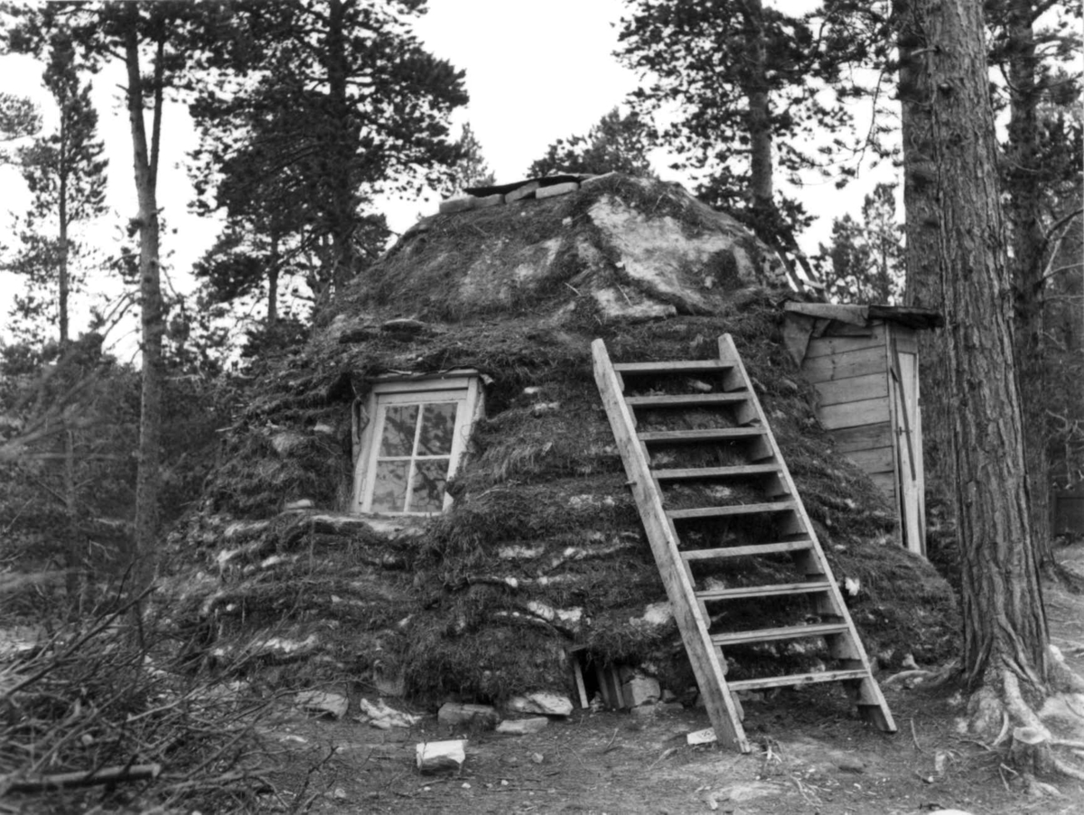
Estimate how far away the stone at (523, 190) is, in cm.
966.4
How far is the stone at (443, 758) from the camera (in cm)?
560.2
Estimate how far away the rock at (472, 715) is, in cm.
638.7
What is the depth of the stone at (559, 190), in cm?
943.8
